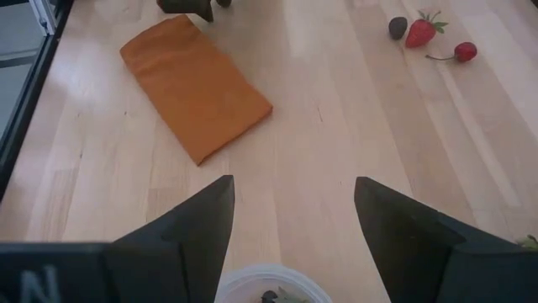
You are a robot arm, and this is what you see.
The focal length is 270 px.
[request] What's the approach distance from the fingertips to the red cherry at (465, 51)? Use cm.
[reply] 25.6
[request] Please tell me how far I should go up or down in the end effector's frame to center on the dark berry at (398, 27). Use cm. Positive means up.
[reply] 8.2
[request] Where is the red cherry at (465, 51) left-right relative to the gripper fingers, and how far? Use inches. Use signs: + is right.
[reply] 9.0
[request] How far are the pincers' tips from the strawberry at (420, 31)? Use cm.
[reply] 34.2
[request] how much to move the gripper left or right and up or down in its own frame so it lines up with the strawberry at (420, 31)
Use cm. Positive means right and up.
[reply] 18.1, 7.6
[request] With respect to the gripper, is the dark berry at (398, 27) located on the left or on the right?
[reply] right
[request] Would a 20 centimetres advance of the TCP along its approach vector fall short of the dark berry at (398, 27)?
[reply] yes
